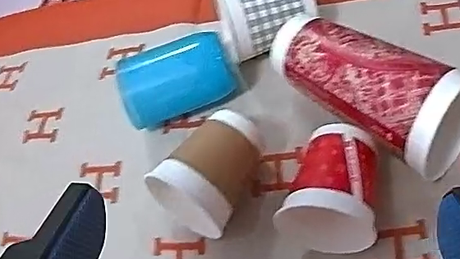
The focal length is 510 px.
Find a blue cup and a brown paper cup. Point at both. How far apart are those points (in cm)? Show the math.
Blue cup: pixel (182, 76), depth: about 45.6 cm
Brown paper cup: pixel (200, 184), depth: about 36.6 cm
Gap in the image plane: about 8.3 cm
Depth gap = 45.6 - 36.6 = 9.0 cm
Total distance = sqrt(gap in the image plane^2 + depth gap^2) = sqrt(8.3^2 + 9.0^2) = 12.2 cm
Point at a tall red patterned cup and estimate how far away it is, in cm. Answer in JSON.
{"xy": [424, 107], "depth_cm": 34.3}
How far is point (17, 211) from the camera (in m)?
0.461
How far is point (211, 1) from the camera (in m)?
0.591
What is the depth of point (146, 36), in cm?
58.0
